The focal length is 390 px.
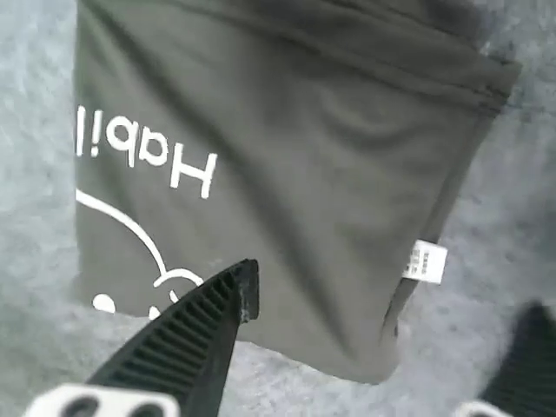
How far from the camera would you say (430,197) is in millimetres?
179

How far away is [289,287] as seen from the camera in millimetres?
202

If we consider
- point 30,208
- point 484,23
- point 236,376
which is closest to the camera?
point 484,23

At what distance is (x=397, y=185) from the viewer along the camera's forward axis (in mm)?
178

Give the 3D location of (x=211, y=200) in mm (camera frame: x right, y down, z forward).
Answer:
(-36, -4, 188)

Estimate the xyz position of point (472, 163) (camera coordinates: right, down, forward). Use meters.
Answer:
(0.081, -0.020, 0.172)

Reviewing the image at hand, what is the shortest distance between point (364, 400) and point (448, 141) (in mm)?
153

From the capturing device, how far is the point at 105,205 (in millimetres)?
193

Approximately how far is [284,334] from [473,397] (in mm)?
111

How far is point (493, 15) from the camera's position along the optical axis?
151 millimetres

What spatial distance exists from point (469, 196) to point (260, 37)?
0.115 m

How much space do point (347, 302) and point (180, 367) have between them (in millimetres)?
130

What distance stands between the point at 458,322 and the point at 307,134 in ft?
0.408

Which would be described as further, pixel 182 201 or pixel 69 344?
pixel 69 344

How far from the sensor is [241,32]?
0.160m

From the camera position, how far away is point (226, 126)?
17.5cm

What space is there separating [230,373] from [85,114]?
15.7 cm

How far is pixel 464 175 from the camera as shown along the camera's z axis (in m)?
0.174

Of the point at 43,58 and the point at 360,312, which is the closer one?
the point at 43,58

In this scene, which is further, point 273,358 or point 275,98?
point 273,358

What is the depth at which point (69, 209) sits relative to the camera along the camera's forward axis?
195 mm

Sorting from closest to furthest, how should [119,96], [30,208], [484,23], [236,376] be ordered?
[484,23] → [119,96] → [30,208] → [236,376]

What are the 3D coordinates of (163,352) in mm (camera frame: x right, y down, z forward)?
(-28, 32, 88)
